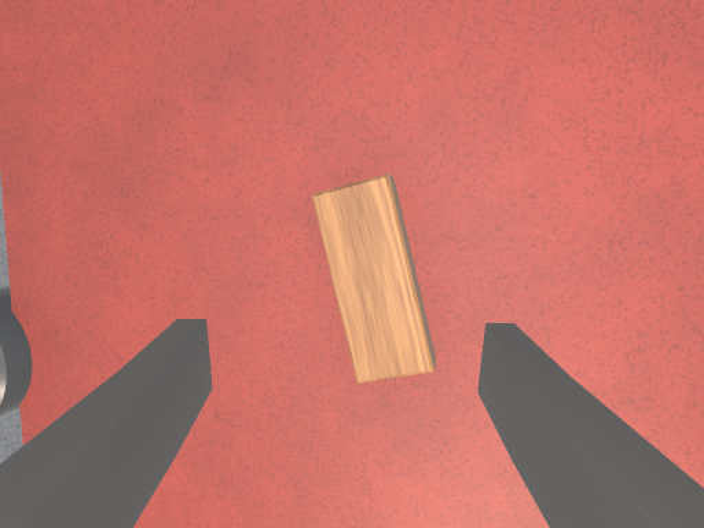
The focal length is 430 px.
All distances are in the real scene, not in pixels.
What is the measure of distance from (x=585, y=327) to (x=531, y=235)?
0.166ft

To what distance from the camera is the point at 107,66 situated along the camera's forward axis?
9.84 inches

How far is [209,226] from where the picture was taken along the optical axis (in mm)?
245

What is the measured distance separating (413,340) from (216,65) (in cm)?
18.0

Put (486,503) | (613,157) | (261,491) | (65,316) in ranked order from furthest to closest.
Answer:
1. (65,316)
2. (261,491)
3. (486,503)
4. (613,157)

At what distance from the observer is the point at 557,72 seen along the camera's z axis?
19.7cm

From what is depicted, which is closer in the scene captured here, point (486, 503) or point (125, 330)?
point (486, 503)

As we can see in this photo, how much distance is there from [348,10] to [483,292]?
6.15 inches

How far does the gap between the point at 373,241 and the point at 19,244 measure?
0.775 ft

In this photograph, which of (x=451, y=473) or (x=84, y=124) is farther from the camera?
(x=84, y=124)

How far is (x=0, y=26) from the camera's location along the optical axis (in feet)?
0.867

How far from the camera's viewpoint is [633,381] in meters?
0.203

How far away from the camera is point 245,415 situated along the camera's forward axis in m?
0.252

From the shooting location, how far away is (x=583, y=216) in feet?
0.658

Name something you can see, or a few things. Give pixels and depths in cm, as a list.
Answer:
- block (374, 279): 20.4 cm

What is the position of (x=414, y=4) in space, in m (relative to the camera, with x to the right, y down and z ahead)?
(0.030, -0.125, 0.208)

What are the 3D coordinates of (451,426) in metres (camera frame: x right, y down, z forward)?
(0.052, 0.085, 0.224)

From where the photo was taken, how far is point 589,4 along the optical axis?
0.192 m
